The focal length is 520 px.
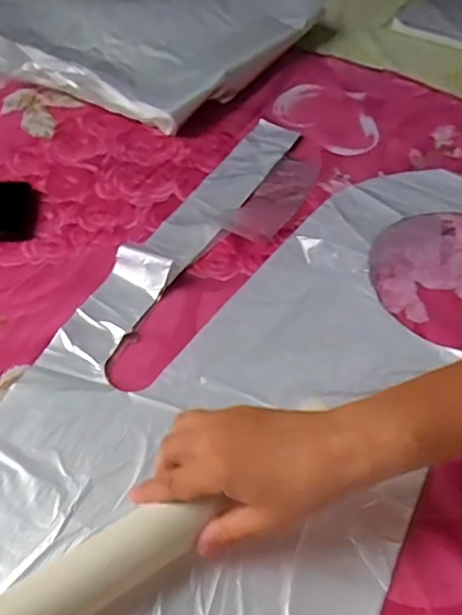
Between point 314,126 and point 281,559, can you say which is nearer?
point 281,559

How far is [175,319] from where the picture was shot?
1.484 ft

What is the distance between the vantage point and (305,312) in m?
0.471

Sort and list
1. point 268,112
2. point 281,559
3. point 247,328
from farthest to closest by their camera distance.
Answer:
point 268,112 → point 247,328 → point 281,559

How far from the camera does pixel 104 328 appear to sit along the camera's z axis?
0.435 m

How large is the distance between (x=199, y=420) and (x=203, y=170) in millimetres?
340

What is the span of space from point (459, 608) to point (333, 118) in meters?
0.527

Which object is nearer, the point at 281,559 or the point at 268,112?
the point at 281,559

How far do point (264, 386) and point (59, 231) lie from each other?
10.03 inches

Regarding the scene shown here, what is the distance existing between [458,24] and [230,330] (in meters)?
0.587

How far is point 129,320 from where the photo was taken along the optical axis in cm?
44.9

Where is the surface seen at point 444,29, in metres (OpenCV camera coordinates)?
(0.271, -0.349, 0.784)

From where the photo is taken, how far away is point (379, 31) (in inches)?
30.40

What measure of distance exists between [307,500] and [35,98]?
1.895 ft

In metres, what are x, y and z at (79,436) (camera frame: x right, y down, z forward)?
(-0.112, 0.096, 0.371)

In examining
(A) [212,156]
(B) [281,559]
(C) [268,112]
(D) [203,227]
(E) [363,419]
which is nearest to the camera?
(E) [363,419]

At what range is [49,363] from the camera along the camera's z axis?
0.409 m

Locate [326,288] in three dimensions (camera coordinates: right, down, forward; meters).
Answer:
(0.084, -0.013, 0.489)

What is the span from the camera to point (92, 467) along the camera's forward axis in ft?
1.167

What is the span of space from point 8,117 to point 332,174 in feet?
1.215

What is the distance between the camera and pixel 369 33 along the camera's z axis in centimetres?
76.5

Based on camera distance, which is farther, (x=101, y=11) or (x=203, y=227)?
(x=101, y=11)

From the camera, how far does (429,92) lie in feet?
2.277
